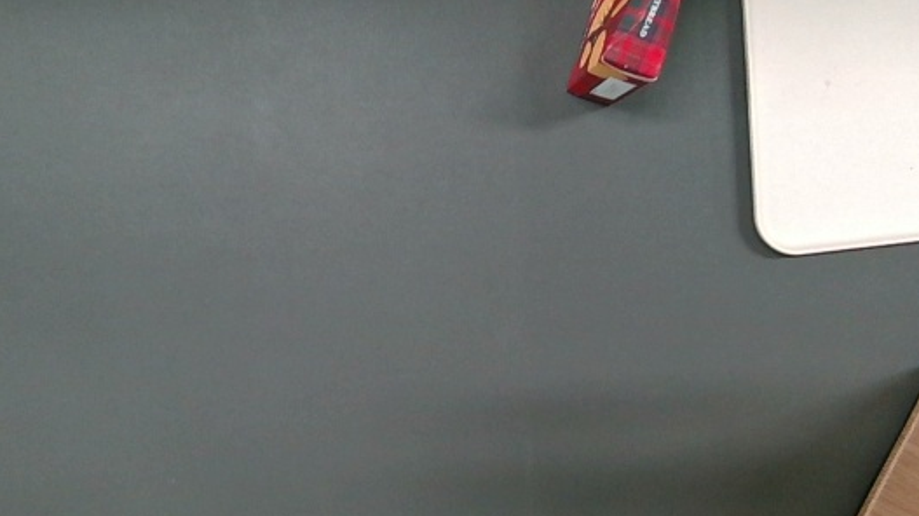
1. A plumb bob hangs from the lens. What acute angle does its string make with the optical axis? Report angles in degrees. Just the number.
3
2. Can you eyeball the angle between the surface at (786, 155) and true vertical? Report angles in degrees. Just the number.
89
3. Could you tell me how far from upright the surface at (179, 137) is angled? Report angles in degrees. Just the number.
90
